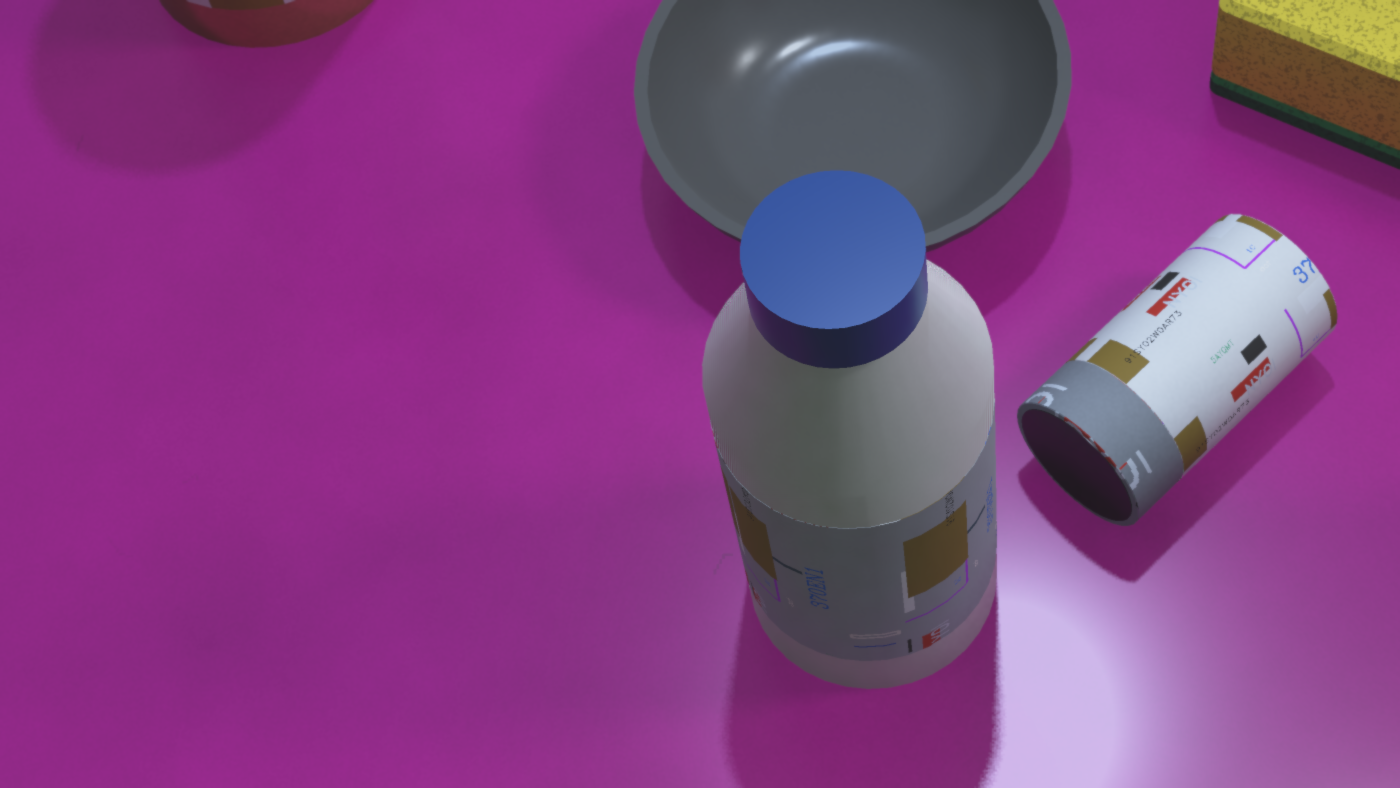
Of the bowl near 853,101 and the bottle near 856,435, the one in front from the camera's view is the bottle.
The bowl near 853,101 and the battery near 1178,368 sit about 11.3 centimetres from each other.
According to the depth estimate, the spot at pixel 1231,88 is 54.7 centimetres from the camera.
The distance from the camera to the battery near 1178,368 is 48.5 centimetres.
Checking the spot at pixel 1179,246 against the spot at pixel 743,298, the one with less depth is the spot at pixel 743,298.
